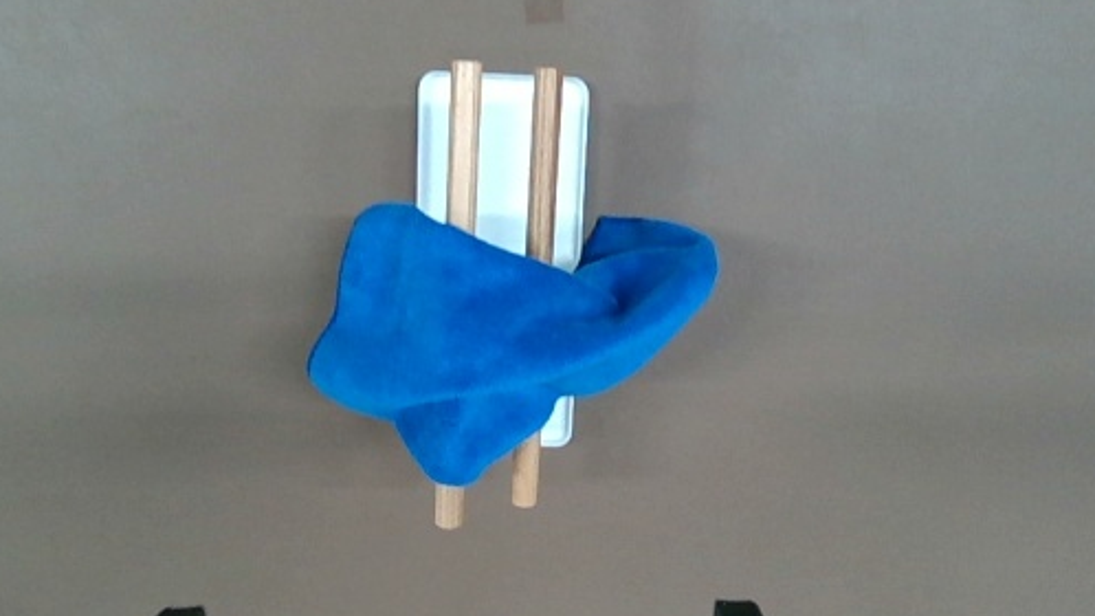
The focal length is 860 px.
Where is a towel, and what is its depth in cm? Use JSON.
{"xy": [456, 342], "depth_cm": 40.6}
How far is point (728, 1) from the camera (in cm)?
52.9
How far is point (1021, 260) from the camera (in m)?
0.563
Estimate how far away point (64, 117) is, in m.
0.534
